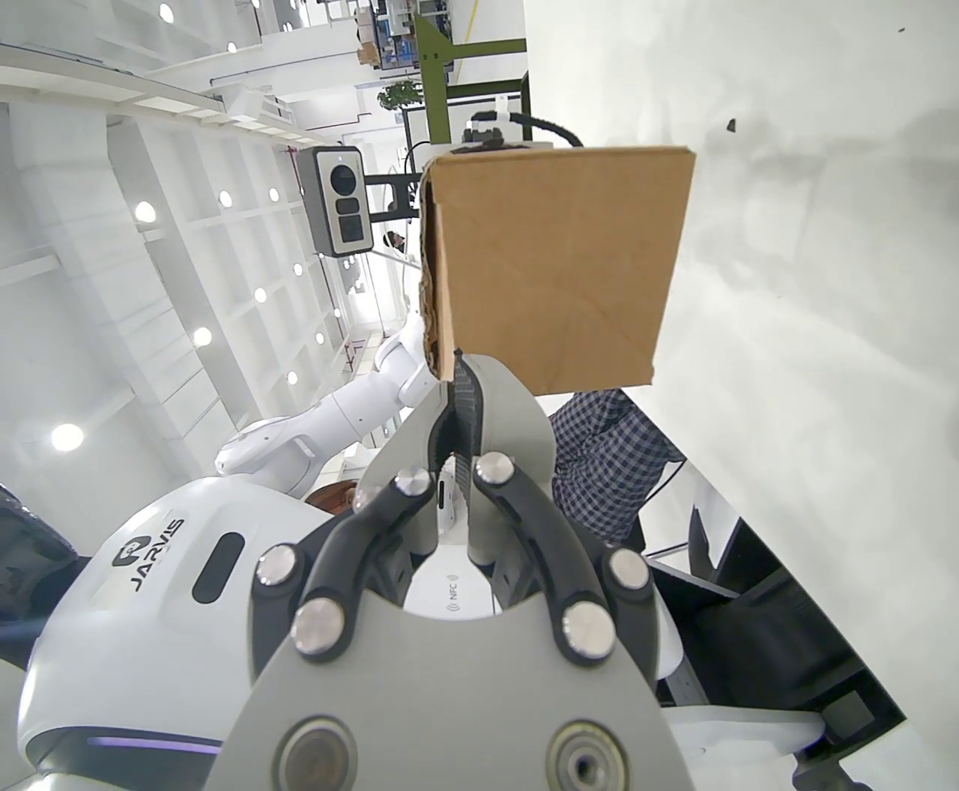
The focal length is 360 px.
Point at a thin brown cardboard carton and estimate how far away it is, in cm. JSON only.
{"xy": [551, 251], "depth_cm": 13.6}
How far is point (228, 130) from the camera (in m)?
4.74
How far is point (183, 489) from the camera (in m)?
0.39
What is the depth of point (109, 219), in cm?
340.2
